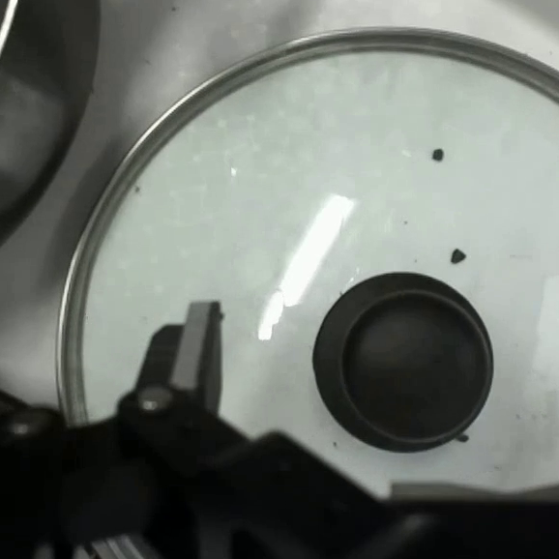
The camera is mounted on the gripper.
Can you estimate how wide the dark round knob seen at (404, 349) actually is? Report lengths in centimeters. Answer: approx. 5.6 cm
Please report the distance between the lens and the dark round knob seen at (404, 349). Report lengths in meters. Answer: approx. 0.221 m
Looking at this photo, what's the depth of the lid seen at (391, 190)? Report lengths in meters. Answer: approx. 0.278 m
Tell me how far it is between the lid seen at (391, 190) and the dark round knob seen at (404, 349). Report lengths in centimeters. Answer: approx. 7.9 cm
